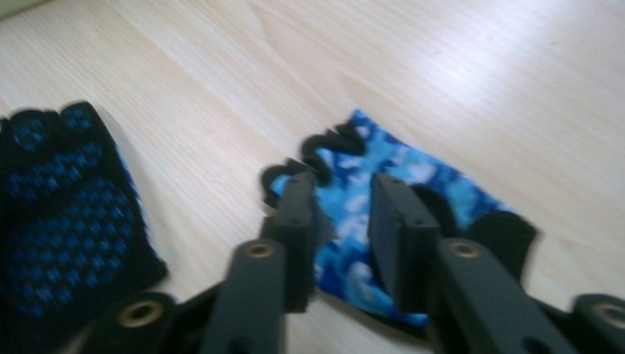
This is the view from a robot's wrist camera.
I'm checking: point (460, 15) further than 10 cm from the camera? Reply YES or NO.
YES
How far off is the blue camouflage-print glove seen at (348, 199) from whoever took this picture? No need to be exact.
15 cm
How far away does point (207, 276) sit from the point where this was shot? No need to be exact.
14 cm
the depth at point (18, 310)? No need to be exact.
11 cm
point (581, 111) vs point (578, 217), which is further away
point (581, 111)
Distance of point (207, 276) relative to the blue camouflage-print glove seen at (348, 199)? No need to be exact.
7 cm
